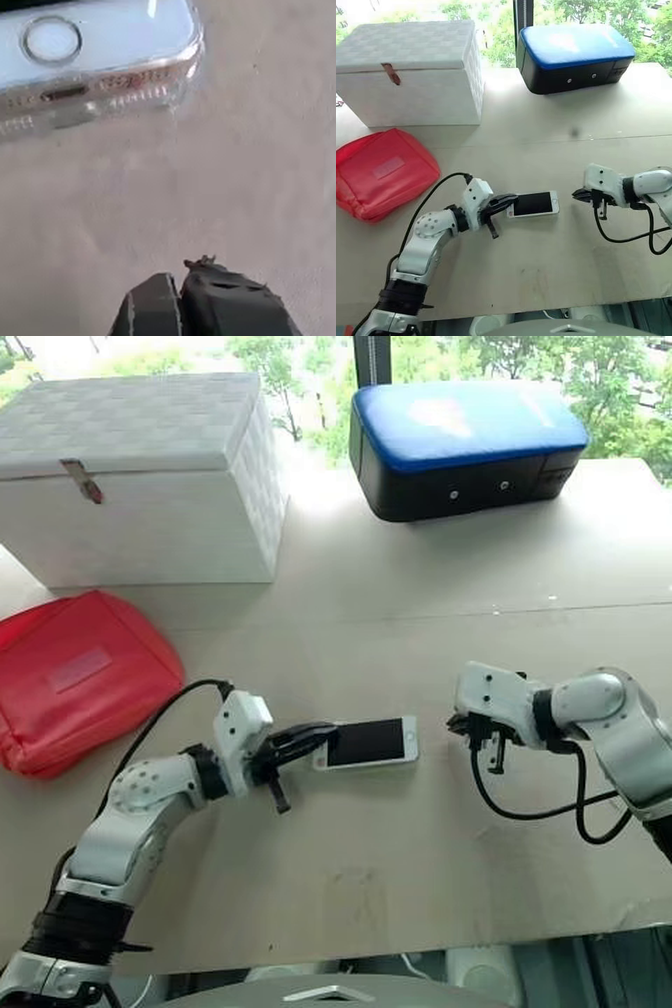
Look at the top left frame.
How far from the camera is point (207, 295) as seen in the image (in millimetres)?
77

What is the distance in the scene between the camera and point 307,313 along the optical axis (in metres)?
0.123

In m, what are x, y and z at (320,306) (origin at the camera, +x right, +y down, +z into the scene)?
(0.031, 0.029, 0.124)

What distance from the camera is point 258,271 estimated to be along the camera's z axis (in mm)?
125

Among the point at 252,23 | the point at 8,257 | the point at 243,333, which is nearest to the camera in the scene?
the point at 243,333

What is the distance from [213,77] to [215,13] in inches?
0.71

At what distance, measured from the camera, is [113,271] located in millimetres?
118

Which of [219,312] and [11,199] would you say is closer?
[219,312]

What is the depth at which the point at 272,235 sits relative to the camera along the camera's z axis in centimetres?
12.9

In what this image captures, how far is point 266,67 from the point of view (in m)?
0.147

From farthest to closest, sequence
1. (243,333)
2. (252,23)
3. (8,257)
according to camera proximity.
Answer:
(252,23), (8,257), (243,333)

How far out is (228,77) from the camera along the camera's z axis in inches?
5.68

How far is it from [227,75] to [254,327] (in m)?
0.085

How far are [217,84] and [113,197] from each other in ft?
0.124

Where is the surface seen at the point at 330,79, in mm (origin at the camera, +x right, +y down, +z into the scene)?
(38, -20, 150)

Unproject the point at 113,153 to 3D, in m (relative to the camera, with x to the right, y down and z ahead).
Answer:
(-0.012, -0.003, 0.130)

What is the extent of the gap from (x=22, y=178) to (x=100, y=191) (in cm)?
1.6

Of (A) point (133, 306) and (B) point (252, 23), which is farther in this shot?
(B) point (252, 23)

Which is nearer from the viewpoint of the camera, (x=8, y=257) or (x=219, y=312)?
(x=219, y=312)

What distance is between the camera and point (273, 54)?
14.9 centimetres

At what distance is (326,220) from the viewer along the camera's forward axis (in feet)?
0.438
